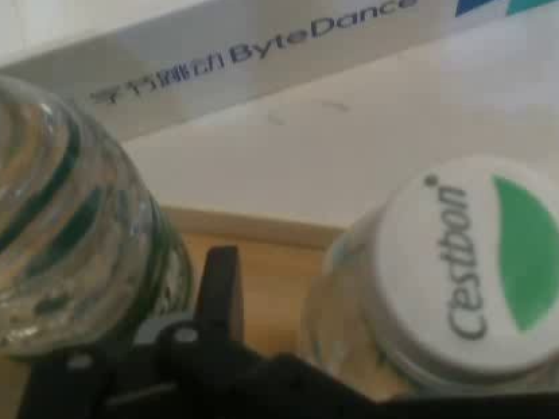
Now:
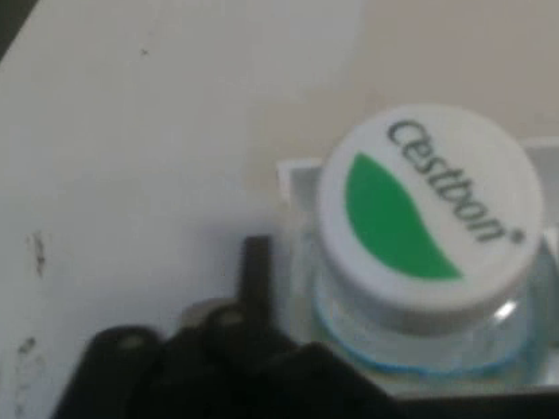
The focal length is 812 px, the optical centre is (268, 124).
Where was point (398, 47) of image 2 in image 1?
out of view
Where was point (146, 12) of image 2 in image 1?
out of view
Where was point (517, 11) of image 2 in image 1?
out of view
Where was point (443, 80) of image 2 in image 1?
out of view
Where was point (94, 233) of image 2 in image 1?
out of view
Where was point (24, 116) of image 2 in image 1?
out of view
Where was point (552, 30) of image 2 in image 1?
out of view
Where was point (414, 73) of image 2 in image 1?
out of view
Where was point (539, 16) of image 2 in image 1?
out of view
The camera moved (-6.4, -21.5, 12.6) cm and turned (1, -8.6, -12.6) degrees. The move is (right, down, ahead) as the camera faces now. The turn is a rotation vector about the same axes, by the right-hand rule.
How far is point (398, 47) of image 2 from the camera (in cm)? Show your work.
In image 1: out of view, so can't triangulate
Estimated depth ≈ 34.6 cm
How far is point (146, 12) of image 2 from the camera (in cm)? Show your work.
In image 1: out of view, so can't triangulate
Estimated depth ≈ 37.2 cm
